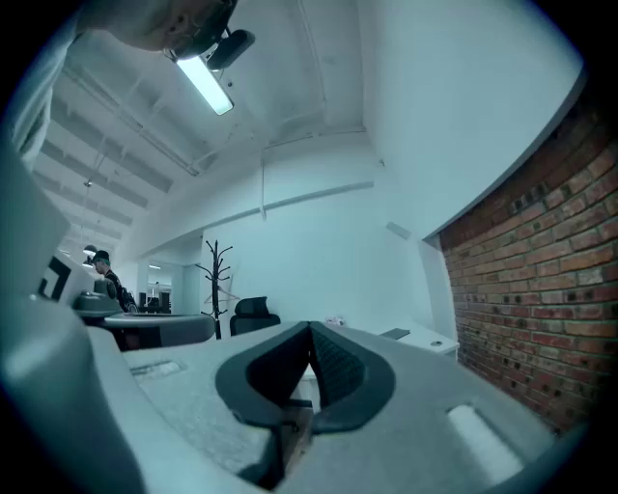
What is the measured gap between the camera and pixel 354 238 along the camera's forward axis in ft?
4.571

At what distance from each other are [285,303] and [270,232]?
2.689 feet

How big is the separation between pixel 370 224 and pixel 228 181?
2252 millimetres

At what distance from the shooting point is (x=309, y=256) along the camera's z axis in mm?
1464

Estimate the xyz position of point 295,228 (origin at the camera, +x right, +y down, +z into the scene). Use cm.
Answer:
(-14.4, -21.2, 159.9)

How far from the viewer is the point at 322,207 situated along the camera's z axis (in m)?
1.590

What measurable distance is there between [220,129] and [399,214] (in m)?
2.989

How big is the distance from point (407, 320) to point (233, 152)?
3.600 m

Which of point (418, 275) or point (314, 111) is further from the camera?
point (314, 111)

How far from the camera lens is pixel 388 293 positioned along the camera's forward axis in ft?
3.831

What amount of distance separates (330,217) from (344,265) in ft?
1.753

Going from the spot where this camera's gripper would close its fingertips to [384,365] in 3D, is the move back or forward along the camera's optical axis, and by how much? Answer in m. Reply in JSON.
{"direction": "back", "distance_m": 0.059}

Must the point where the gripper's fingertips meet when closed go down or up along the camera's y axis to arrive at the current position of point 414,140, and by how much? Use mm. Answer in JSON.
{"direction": "up", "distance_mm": 851}

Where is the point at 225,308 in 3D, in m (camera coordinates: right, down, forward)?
(-0.965, 0.706, 1.483)

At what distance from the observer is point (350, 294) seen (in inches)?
49.46

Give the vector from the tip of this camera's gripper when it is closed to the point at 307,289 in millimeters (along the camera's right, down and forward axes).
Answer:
(-6, 358, 1264)

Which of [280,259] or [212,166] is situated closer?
[280,259]

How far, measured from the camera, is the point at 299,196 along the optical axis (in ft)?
5.381

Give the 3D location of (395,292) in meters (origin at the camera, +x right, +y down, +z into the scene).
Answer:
(0.767, 0.405, 1.154)

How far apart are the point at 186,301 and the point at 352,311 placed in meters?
2.502

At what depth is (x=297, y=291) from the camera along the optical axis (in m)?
1.389

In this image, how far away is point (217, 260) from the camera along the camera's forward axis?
141.7 cm

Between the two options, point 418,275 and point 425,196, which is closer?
point 425,196

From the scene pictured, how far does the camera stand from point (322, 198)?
1.626 metres

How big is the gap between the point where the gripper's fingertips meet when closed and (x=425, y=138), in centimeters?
124.9

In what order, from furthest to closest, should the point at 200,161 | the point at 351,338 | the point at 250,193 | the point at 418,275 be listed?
the point at 200,161 > the point at 250,193 > the point at 418,275 > the point at 351,338

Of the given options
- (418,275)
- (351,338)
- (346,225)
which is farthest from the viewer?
(346,225)
